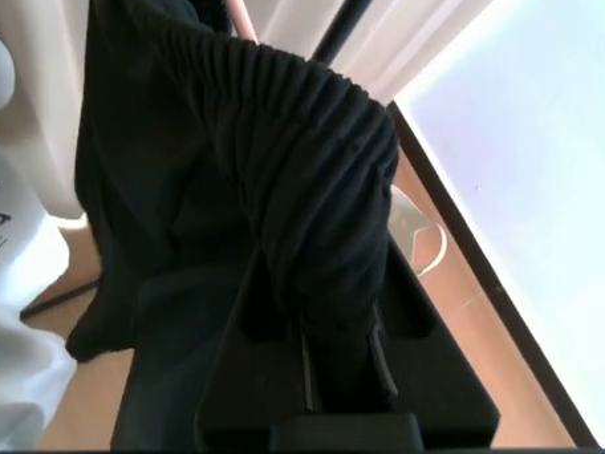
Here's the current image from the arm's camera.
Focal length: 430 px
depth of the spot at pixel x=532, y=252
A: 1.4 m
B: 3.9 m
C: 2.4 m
A
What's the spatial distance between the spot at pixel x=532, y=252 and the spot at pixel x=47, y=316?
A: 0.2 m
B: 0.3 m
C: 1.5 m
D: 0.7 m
C
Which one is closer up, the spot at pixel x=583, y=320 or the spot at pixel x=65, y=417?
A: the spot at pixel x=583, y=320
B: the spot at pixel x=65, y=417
B
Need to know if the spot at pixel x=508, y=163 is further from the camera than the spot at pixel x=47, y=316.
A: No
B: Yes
B
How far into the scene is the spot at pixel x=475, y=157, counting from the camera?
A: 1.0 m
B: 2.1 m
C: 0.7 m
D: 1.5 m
D
